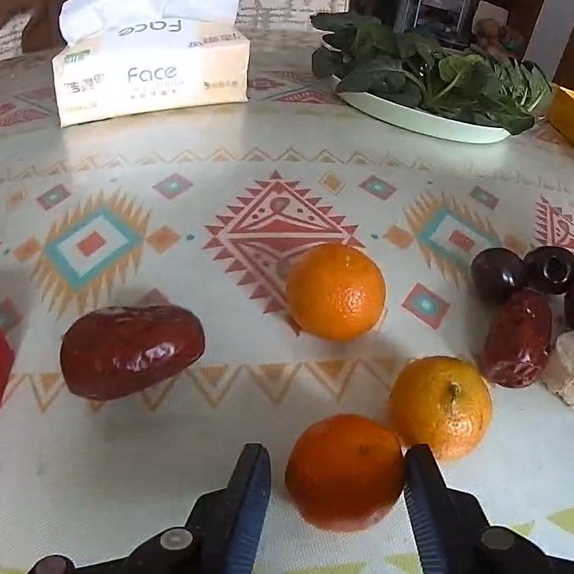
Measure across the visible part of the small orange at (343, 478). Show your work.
Actual size ~ 3.2 cm
Edge pixels: (343, 413), (343, 532)
Size in pixels = 532 - 413 = 119 px
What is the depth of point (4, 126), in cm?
23.7
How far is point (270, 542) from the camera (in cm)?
11.6
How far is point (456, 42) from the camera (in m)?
2.89
